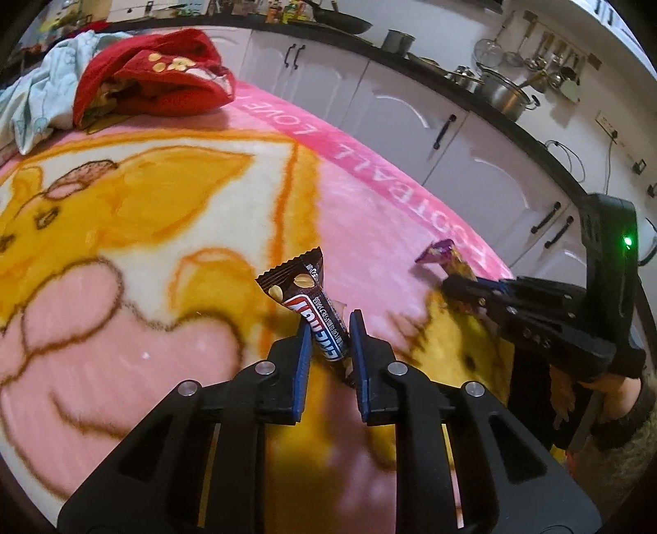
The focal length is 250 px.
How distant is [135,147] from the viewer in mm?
181

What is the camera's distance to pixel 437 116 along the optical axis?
625mm

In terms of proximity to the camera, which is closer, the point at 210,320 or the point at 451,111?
the point at 210,320

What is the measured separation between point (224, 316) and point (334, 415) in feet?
0.25

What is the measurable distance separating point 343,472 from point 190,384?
8.6 centimetres

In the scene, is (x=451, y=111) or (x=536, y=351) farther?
(x=451, y=111)

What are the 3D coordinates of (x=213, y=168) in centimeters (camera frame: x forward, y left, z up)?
(19.8, 10.3, 8.3)

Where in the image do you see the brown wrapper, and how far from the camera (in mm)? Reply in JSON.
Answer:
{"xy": [313, 306], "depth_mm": 106}

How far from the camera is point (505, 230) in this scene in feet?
2.03

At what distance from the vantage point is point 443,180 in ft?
2.31

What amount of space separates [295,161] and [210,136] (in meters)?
0.10

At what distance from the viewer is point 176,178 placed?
0.574 feet

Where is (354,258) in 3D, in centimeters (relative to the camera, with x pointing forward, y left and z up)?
(18.7, -2.0, 0.2)

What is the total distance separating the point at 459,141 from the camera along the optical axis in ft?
2.02

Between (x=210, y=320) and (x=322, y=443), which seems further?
(x=210, y=320)

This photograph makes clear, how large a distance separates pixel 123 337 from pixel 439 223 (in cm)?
31.0

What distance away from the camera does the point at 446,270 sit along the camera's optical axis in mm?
188

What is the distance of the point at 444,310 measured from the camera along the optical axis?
7.32 inches
